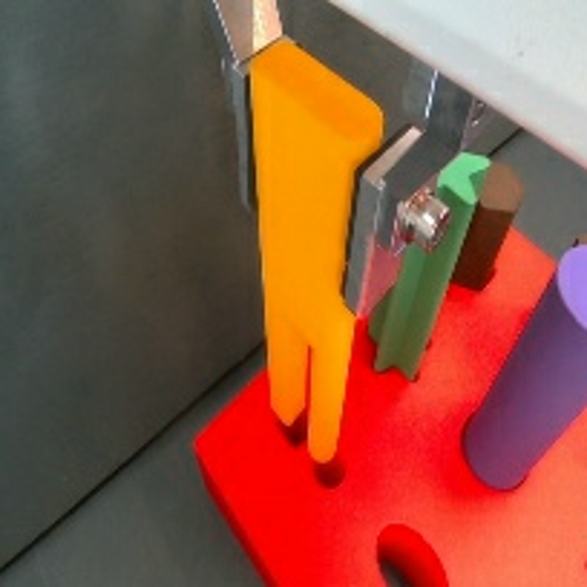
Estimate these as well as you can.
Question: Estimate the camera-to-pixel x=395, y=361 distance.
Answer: 9.8 inches

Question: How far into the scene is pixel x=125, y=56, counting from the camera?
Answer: 10.2 inches

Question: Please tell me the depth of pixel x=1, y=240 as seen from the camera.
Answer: 9.2 inches

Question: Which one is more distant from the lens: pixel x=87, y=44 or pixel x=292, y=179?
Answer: pixel x=87, y=44

